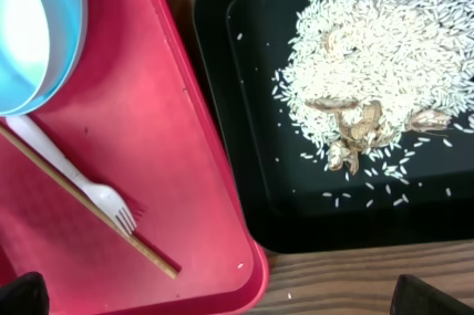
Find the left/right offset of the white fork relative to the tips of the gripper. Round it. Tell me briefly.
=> Roughly 0.10m to the left for the white fork.
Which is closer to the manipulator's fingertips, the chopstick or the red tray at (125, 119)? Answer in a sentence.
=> Go with the red tray.
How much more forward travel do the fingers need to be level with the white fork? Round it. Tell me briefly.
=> About 0.20m along the axis.
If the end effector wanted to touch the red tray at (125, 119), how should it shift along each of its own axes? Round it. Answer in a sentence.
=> Move the gripper 0.08m to the left, 0.02m down and 0.21m forward.
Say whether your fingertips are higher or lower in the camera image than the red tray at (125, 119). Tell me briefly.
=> The fingertips are lower in the camera image.
